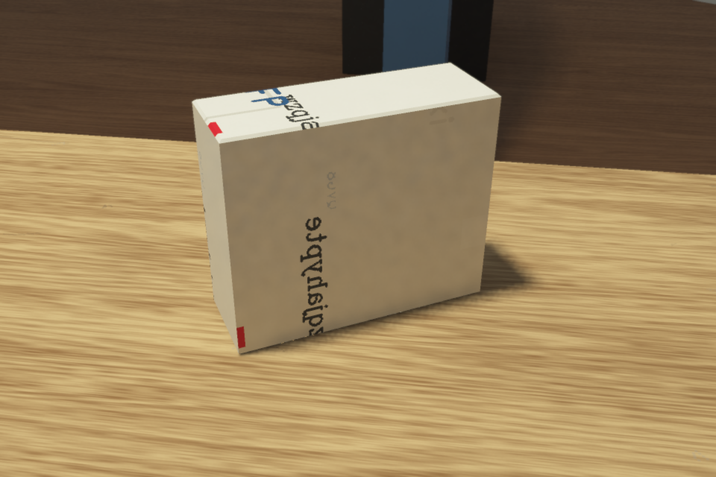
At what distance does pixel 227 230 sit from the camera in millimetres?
214

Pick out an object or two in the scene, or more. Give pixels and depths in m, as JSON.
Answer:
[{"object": "box", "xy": [344, 199], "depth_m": 0.224}]

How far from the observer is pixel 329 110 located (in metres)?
0.216

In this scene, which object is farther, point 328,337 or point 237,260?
point 328,337

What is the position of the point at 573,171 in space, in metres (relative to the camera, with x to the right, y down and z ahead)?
(0.093, -0.029, 0.341)

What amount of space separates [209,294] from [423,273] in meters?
0.072

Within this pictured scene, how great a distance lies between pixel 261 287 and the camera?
227mm

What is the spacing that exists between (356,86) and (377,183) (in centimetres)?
3.0

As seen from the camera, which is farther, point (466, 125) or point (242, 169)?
point (466, 125)

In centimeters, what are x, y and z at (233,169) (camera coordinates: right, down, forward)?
(-3.2, -1.8, 20.5)

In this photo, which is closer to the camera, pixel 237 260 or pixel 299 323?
pixel 237 260

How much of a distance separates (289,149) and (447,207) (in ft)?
0.187

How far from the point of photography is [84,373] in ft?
0.753

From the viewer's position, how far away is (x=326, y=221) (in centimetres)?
22.5

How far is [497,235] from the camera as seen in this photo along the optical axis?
29.6cm

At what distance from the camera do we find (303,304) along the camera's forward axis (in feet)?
0.776

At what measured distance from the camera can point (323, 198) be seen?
8.68 inches
